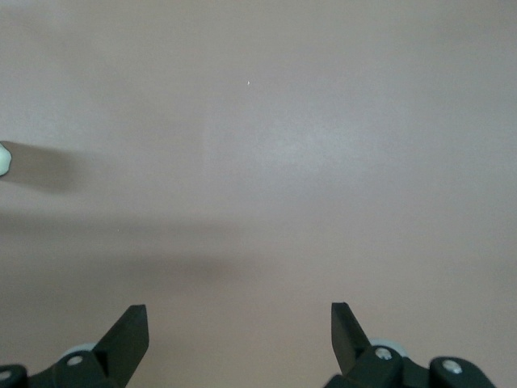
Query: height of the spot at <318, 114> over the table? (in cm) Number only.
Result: 0.0
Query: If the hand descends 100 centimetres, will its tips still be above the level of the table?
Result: nope
